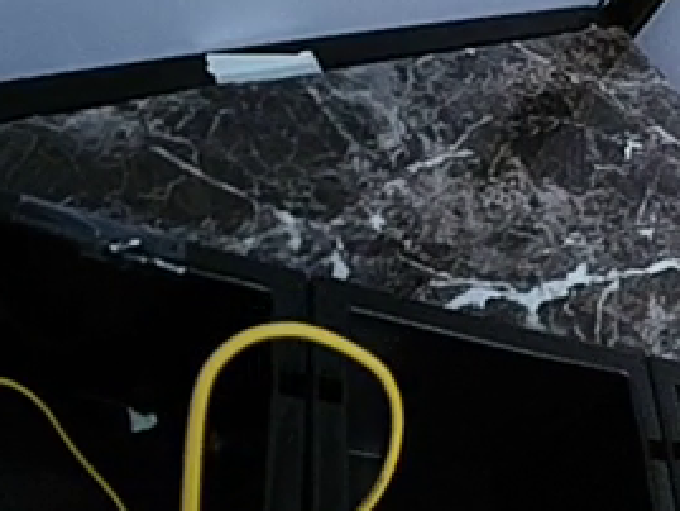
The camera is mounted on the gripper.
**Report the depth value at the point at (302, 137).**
379 mm

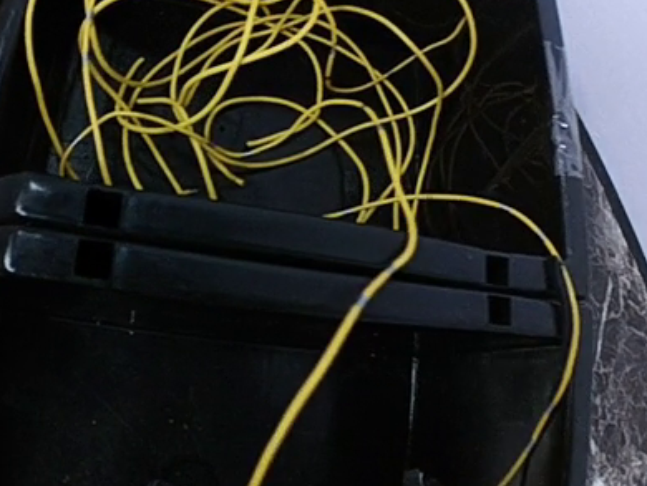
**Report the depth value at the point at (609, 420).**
241 mm

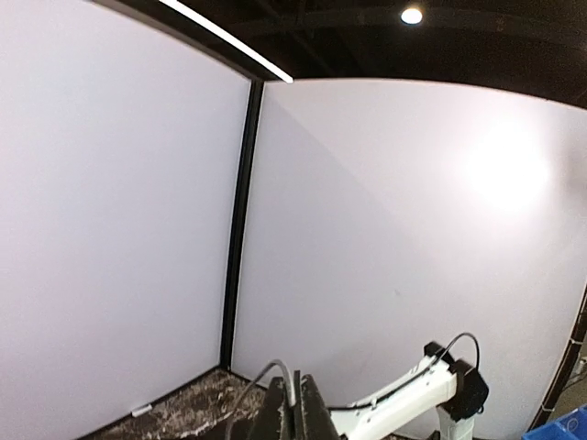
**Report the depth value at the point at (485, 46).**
2242 mm

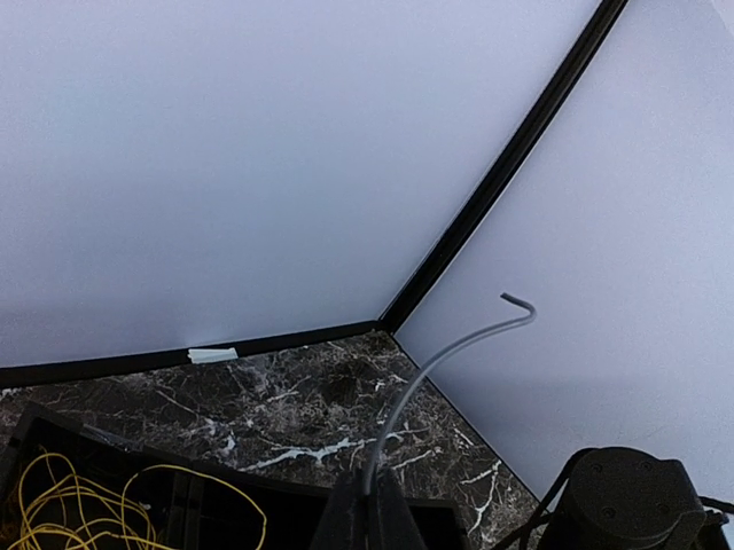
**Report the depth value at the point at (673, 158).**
435 mm

